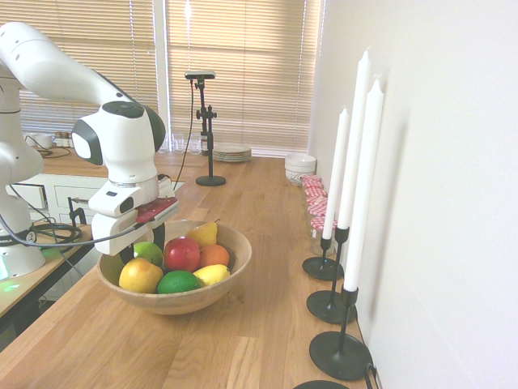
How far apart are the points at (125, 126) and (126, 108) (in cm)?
3.3
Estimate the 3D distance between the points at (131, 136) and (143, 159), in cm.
4.6
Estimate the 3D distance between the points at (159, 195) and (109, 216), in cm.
12.9
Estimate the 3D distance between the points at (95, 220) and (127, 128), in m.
0.171
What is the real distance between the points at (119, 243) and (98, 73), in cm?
39.6
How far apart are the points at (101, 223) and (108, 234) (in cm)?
2.3
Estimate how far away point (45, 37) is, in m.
0.685
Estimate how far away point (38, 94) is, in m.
0.682
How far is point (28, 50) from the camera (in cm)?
64.2
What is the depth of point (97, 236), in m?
0.561
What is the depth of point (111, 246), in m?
0.569
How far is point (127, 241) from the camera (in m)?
0.607
